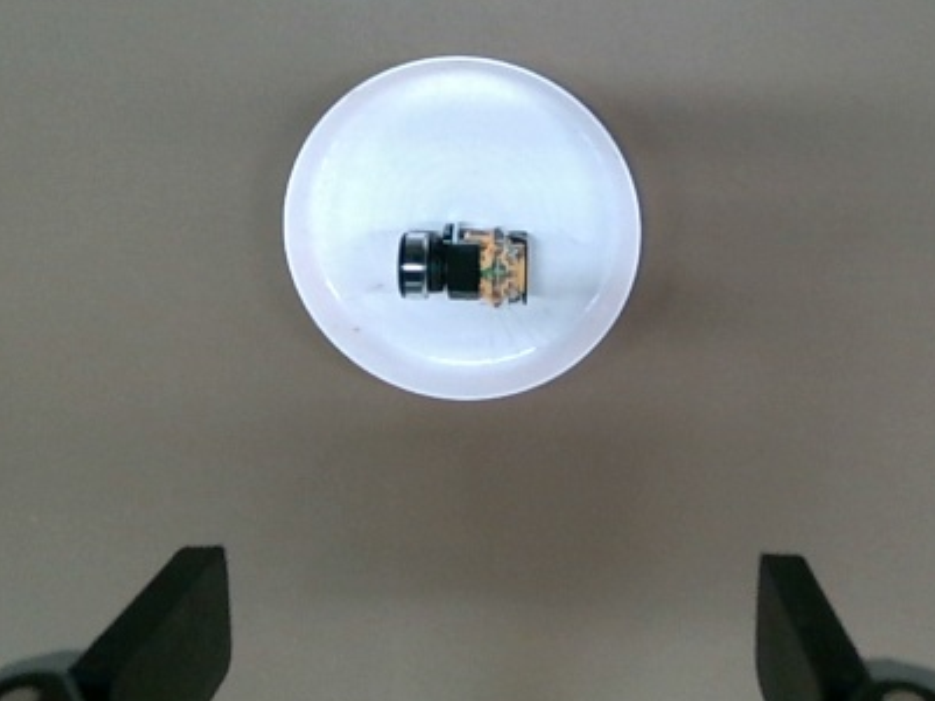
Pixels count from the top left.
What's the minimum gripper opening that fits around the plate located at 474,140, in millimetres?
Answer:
184
